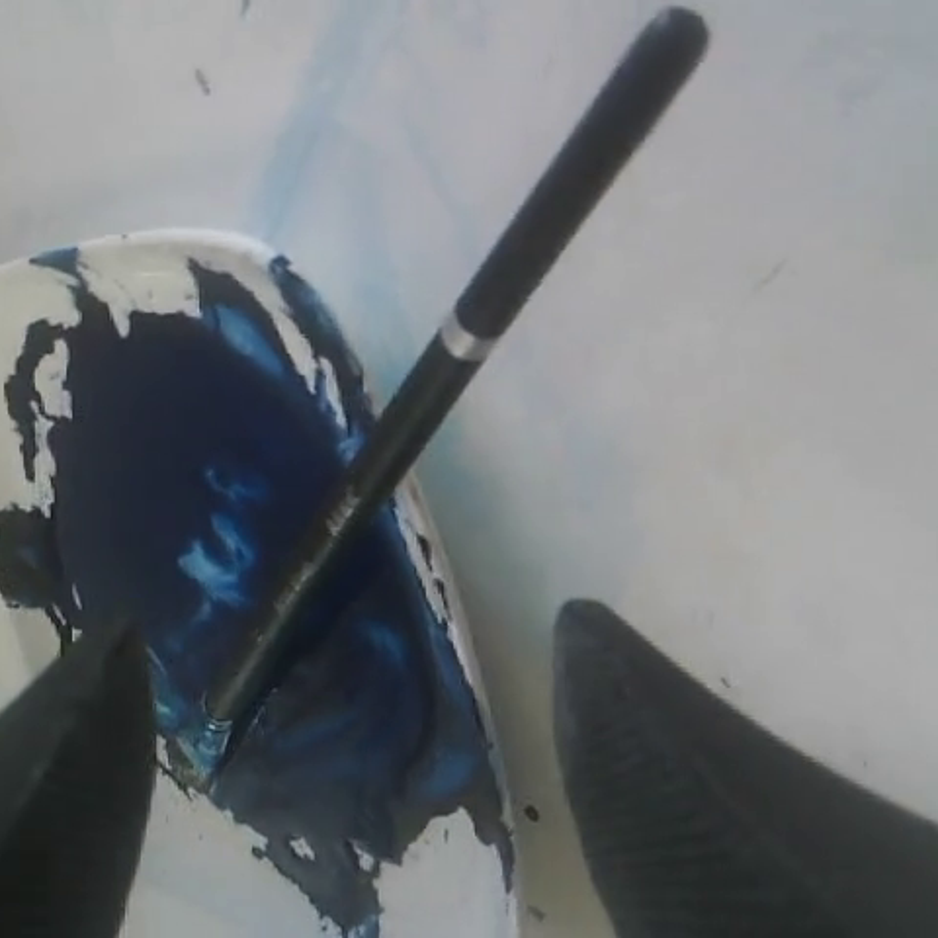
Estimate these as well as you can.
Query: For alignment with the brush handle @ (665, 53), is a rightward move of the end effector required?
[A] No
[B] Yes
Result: [B]
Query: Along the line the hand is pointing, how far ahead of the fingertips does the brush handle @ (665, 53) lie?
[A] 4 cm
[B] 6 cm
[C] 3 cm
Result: [B]
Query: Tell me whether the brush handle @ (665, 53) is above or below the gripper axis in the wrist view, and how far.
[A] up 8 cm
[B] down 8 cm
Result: [A]
